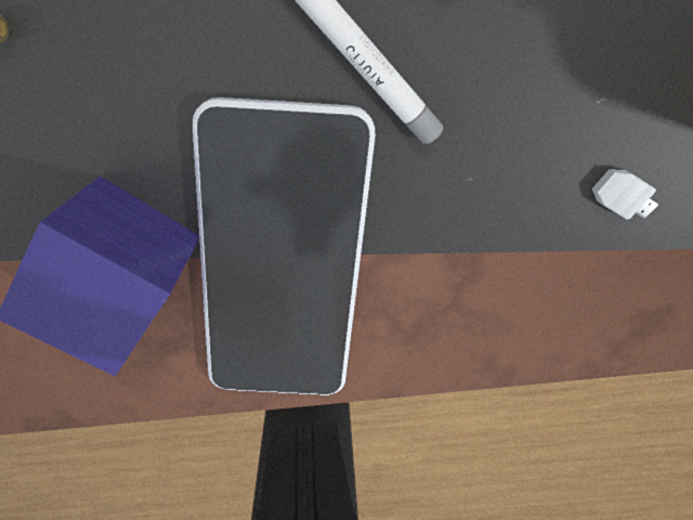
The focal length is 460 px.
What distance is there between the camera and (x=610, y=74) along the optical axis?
17.7 centimetres

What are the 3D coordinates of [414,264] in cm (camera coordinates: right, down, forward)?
(3.0, 0.2, 21.1)

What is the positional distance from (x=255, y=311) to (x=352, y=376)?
66 mm

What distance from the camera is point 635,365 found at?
9.68 inches

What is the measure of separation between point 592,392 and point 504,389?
0.870ft

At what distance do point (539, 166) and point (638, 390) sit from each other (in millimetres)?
1538

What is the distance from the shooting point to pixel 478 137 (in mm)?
185

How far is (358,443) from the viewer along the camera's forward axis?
150.8 centimetres

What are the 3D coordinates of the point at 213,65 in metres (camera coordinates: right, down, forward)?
(-0.049, -0.071, 0.166)

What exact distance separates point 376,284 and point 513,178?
7.3 cm

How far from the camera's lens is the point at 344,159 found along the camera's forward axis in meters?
0.178

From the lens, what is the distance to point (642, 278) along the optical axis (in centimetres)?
22.1

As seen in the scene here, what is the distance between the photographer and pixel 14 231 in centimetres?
19.2

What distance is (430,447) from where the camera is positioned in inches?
60.27
